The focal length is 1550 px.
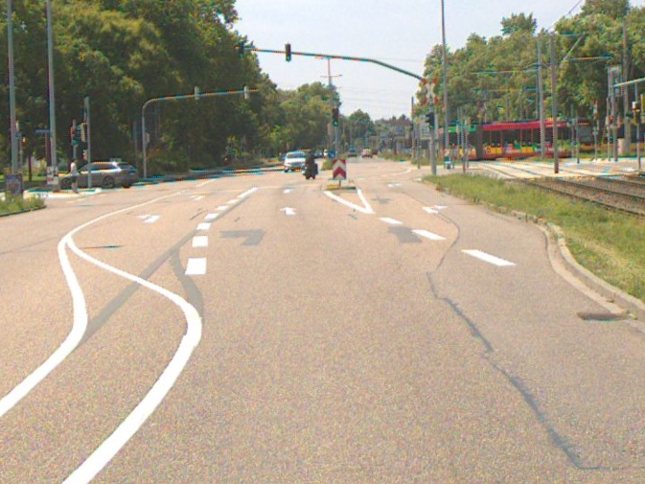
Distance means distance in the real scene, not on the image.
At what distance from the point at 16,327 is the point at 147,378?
13.4ft

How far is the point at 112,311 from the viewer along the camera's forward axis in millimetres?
15568

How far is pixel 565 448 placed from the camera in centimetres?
809

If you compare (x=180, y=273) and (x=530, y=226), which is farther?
(x=530, y=226)

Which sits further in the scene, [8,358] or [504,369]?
[8,358]

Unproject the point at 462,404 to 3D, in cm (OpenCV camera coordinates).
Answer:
(87, 96, 961)

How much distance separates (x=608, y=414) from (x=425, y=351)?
3.08 meters

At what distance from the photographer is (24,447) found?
27.1 ft

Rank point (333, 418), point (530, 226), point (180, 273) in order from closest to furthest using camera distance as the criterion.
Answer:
1. point (333, 418)
2. point (180, 273)
3. point (530, 226)

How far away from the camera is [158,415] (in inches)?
366

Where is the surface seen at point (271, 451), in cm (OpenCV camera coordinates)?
(-26, 103, 802)

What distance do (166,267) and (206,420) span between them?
12.3 metres

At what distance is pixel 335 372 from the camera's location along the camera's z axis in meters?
11.0

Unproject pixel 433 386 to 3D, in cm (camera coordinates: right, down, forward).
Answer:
(74, 91, 1029)

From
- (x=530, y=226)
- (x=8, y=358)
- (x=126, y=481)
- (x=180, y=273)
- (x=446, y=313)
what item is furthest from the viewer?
(x=530, y=226)

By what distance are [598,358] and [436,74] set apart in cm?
6477

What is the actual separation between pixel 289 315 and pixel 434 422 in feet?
18.9

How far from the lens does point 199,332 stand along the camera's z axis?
44.6ft

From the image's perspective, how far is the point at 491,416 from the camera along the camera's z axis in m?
9.20

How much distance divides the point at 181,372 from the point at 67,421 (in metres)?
2.07

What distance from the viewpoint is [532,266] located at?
65.5 ft

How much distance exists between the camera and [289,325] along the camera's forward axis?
14052mm
